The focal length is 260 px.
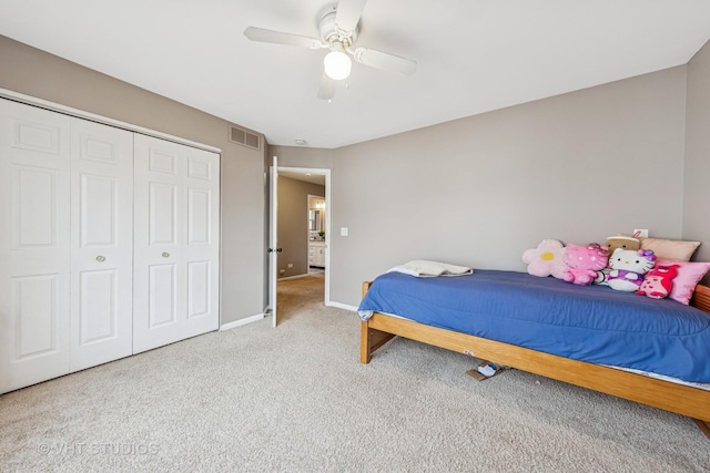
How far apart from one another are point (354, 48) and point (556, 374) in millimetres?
2411

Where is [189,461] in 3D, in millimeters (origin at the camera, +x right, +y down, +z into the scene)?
(-797, 1083, 1259)

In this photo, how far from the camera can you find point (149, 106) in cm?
232

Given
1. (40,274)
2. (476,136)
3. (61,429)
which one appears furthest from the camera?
(476,136)

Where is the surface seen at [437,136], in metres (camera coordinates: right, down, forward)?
(0.94, -1.14, 2.99)

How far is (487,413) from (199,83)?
323cm

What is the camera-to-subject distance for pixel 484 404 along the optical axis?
1692mm

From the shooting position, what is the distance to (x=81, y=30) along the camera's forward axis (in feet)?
5.36

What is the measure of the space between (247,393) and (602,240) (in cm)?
298

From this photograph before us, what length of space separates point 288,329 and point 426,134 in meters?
2.75

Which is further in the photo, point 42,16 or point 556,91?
point 556,91

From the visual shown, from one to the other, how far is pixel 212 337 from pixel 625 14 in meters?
3.95

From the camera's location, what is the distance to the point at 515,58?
1.83 m

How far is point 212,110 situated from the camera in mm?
2660

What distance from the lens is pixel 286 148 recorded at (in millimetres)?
3734

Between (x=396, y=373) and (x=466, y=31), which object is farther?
(x=396, y=373)

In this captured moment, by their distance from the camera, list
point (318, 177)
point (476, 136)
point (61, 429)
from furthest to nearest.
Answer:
point (318, 177) → point (476, 136) → point (61, 429)

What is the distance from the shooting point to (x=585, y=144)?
7.29ft

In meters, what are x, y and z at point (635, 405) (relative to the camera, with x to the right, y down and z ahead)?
(1.78, 1.08, 1.67)

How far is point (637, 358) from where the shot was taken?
1318 millimetres

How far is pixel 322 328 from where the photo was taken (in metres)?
2.98

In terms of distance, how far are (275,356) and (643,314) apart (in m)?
2.47
